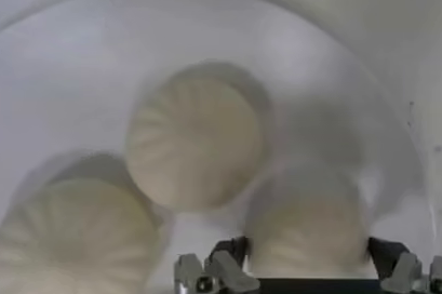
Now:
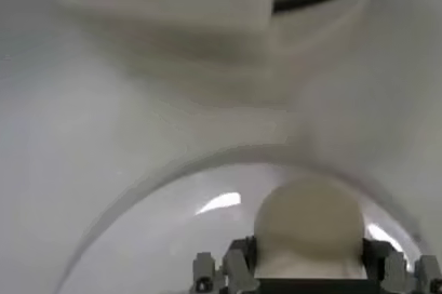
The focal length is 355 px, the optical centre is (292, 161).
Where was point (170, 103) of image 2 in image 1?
out of view
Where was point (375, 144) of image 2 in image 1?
[374, 3]
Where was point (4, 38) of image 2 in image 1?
out of view
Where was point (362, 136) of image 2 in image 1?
out of view
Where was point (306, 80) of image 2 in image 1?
out of view
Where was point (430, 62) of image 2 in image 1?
out of view
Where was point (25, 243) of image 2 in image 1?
out of view
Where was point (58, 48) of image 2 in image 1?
out of view
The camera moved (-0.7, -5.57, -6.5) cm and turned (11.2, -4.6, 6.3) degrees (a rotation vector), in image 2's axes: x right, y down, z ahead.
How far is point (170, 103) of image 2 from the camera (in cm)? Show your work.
Same point in image 1: out of view, so can't triangulate
Depth ≈ 32.5 cm
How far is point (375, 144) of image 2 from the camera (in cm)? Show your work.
Same point in image 1: (374, 3)
Lens distortion: small
With the camera's turn undone = (374, 3) rotated by (-11.2, 4.6, -6.3) degrees = (385, 69)
Shift in y = 69 - 144 = -75 px
Pixels from centre = 69 - 161 = -92 px
Depth = (focal length * move down - pixels from centre * move ahead) / shift = (355 * (-5.57) - (-92) * (-6.5)) / (-75) = (-1977.35 - 598) / (-75) = -2575.35 / (-75) = 34.3 cm
